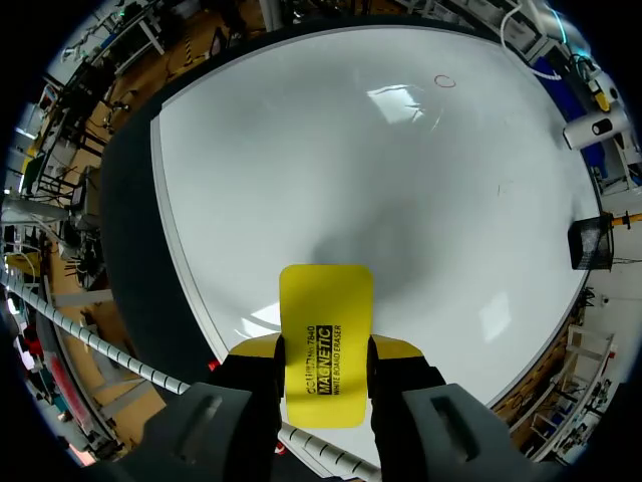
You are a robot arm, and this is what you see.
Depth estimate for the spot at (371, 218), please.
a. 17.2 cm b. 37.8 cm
a. 17.2 cm
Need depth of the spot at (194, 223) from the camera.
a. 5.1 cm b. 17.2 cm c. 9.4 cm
b. 17.2 cm
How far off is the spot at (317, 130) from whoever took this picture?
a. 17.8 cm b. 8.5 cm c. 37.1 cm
a. 17.8 cm
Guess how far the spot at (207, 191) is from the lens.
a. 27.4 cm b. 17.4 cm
b. 17.4 cm
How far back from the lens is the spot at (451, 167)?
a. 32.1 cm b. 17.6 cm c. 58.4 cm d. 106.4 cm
b. 17.6 cm
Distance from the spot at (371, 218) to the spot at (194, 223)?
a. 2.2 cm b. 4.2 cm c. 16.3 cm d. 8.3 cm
c. 16.3 cm
